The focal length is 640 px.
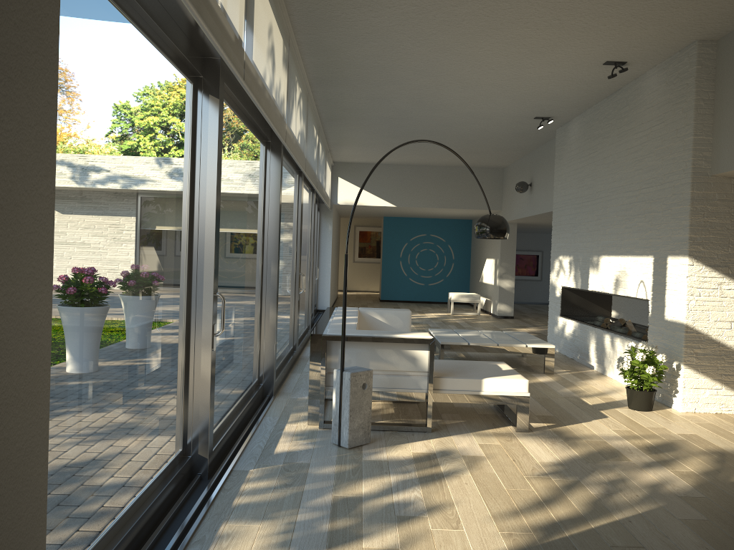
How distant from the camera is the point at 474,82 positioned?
21.9 feet

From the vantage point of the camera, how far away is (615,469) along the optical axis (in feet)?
12.2

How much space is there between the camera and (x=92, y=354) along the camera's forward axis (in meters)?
2.16

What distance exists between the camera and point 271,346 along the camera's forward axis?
523 centimetres

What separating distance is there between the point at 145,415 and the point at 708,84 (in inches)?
195

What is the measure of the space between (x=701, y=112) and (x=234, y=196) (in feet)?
12.6

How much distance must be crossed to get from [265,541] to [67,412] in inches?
42.5

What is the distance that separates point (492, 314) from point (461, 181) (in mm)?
2884

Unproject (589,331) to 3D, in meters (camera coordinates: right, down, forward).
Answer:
(2.57, 0.74, 7.34)

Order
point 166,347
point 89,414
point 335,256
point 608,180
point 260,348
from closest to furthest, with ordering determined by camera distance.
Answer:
point 89,414 → point 166,347 → point 260,348 → point 608,180 → point 335,256

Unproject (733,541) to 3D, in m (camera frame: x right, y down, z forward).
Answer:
(1.61, 1.21, 2.80)

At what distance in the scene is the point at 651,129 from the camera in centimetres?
592

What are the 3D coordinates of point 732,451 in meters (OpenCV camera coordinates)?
(2.39, 1.21, 4.17)

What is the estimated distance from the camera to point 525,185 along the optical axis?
10.6 m

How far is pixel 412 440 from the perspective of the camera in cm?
415

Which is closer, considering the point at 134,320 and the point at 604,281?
the point at 134,320

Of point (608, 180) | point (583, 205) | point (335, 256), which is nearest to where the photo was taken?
point (608, 180)

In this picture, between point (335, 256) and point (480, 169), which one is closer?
point (480, 169)

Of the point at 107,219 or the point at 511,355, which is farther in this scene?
the point at 511,355

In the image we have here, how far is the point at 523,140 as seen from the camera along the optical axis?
9755mm

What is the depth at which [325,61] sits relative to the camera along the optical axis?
6129 millimetres

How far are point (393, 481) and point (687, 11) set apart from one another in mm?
3893

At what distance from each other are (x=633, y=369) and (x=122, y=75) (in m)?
4.58
